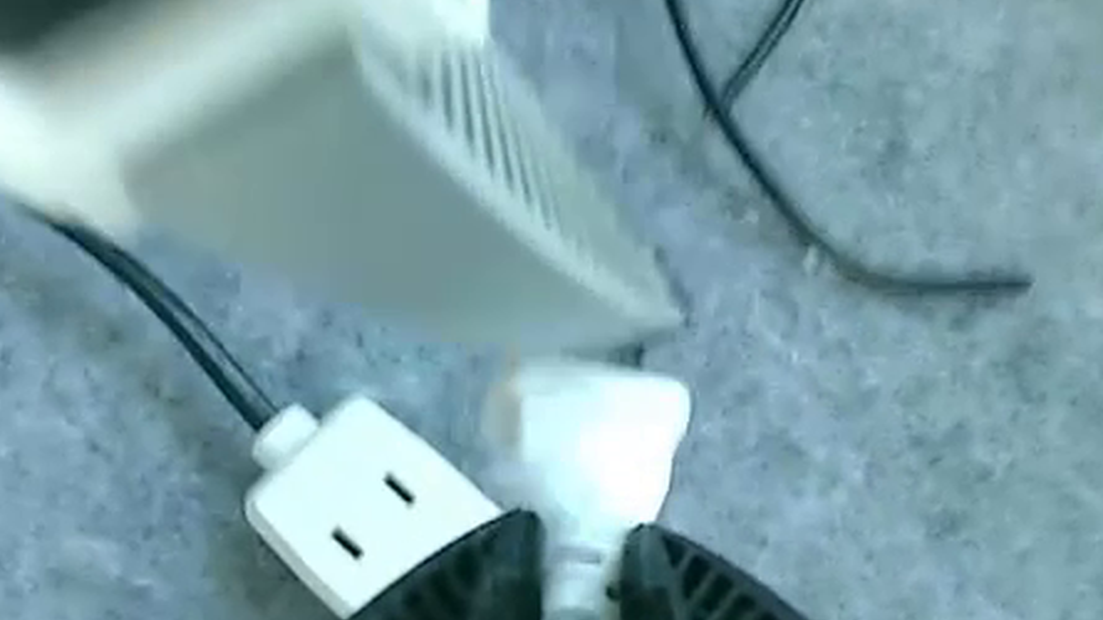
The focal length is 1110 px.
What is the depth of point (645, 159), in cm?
23.0
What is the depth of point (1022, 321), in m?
0.231
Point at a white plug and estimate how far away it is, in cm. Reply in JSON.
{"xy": [355, 502], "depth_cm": 18.4}
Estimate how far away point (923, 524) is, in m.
0.215
